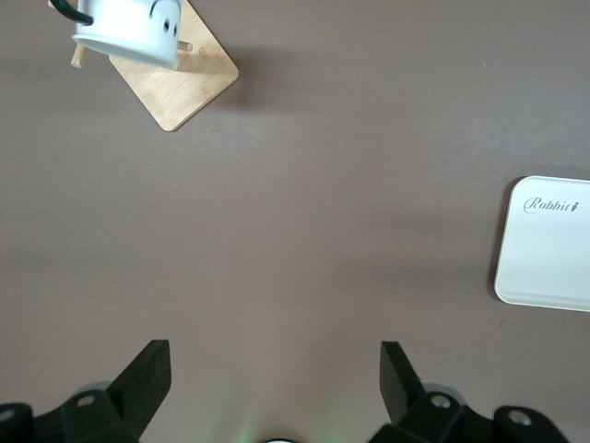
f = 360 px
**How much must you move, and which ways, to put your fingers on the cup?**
Shift 13.3 centimetres left, 21.9 centimetres up and 16.4 centimetres forward.

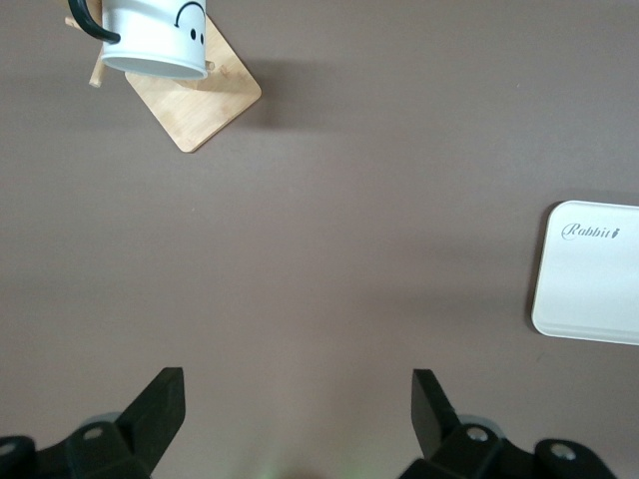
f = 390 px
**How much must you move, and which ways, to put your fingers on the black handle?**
Shift 17.2 centimetres left, 21.9 centimetres up and 15.6 centimetres forward.

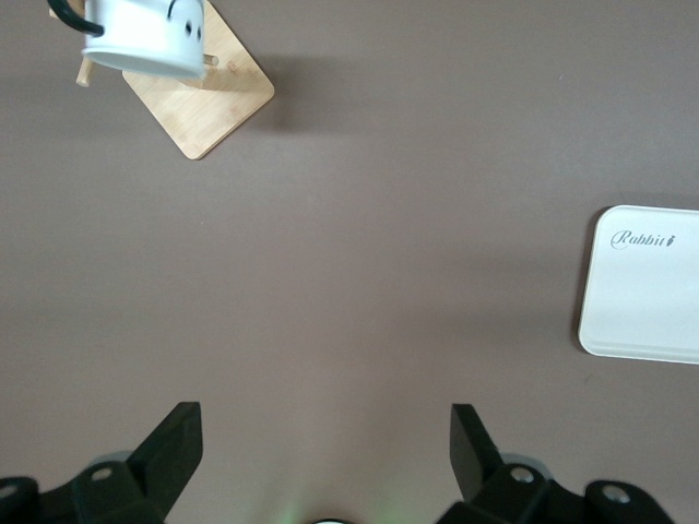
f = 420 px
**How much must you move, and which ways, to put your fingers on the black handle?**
Shift 18.2 centimetres left, 22.3 centimetres up and 16.1 centimetres forward.

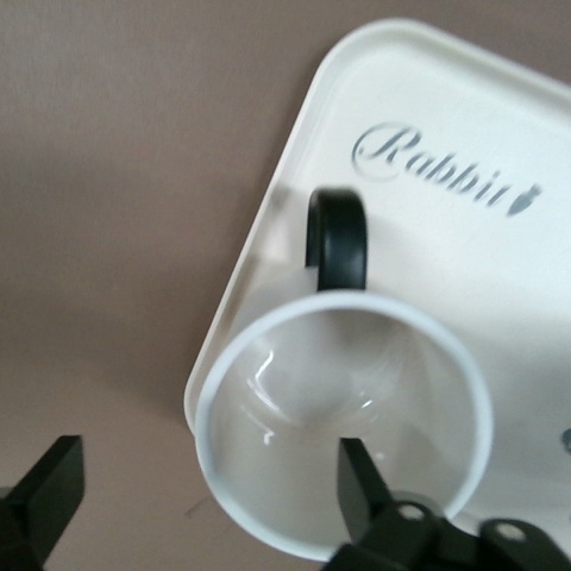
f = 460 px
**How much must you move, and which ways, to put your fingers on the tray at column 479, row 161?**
Shift 11.9 centimetres right, 11.6 centimetres up and 5.3 centimetres forward.

